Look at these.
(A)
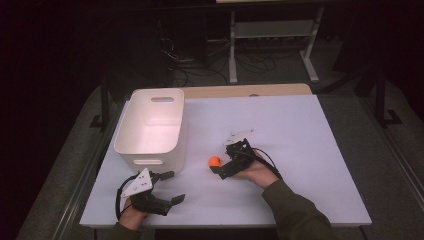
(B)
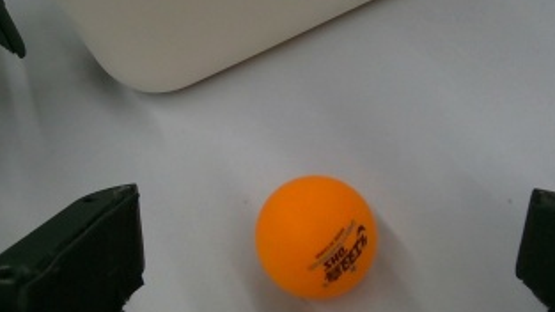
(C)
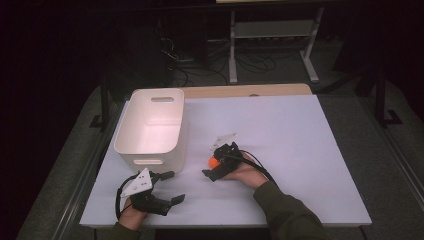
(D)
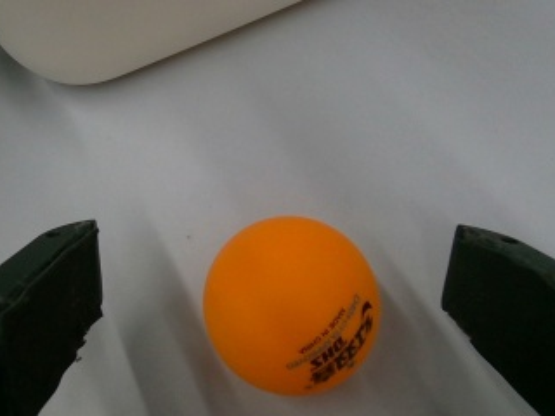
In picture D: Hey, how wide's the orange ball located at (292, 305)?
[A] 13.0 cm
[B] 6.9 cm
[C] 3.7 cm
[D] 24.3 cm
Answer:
[C] 3.7 cm
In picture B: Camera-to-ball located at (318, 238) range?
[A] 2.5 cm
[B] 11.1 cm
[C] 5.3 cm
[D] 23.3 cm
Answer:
[B] 11.1 cm
